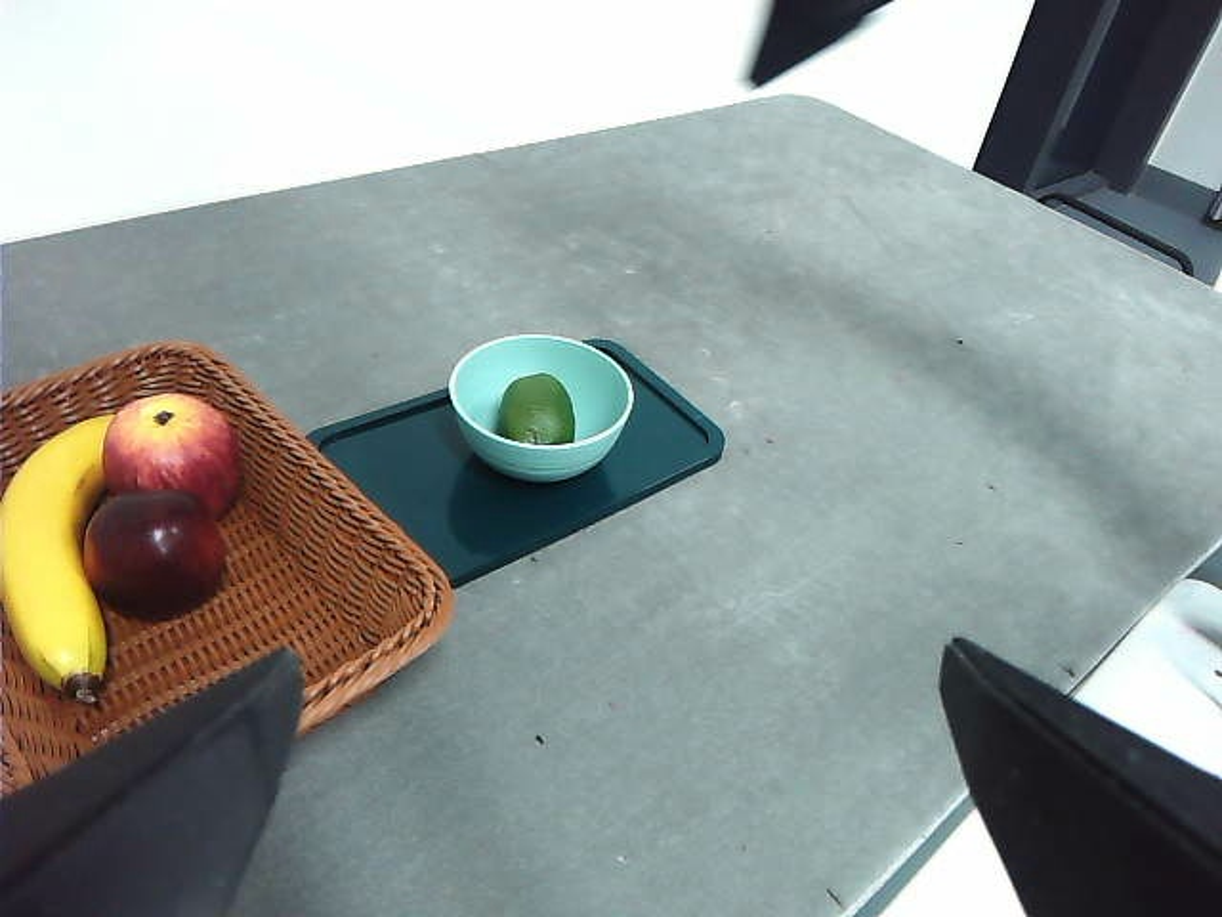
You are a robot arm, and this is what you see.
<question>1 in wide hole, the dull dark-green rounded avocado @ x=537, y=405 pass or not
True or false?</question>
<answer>false</answer>
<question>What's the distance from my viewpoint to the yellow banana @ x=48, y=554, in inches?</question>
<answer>Maybe 16.9 in.</answer>
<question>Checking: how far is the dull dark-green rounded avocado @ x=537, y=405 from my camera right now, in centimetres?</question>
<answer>57.0 cm.</answer>
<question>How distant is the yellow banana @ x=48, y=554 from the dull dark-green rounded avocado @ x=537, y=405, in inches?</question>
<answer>Approximately 11.0 in.</answer>
